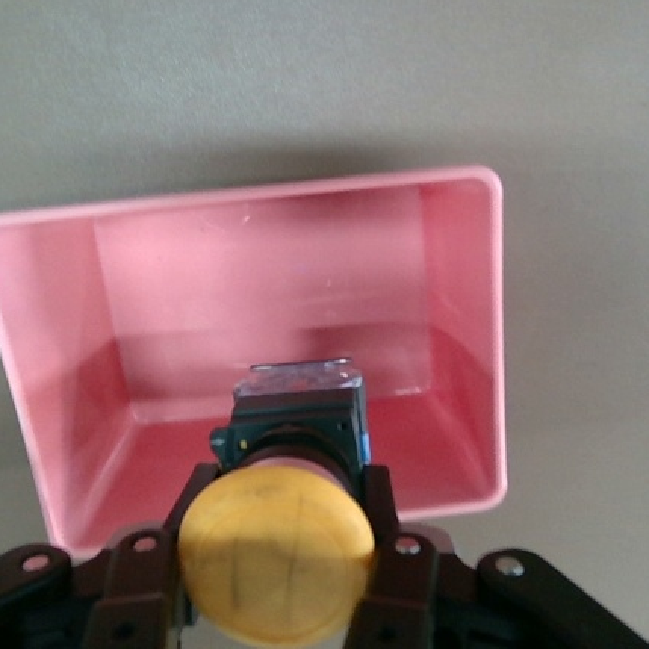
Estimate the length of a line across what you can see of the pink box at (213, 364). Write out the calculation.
Actual span ≈ 14.4 cm
Opposite edges: (10, 388), (502, 332)
Apparent span = √((502 - 10)² + (388 - 332)²) = 495 px
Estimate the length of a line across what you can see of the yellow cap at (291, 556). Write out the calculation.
Actual span ≈ 3.7 cm
Opposite edges: (180, 556), (371, 556)
Apparent span = 371 - 180 = 191 px
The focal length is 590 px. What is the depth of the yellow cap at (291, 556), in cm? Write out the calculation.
Distance from the camera = focal length · actual span / apparent span = 590 · 3.7 / 191 = 11.4 cm
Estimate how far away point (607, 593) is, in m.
0.29
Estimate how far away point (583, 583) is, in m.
0.28
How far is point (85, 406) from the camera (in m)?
0.20
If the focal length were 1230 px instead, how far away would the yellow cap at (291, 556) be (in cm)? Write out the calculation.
Distance from the camera = focal length · actual span / apparent span = 1230 · 3.7 / 191 = 23.8 cm
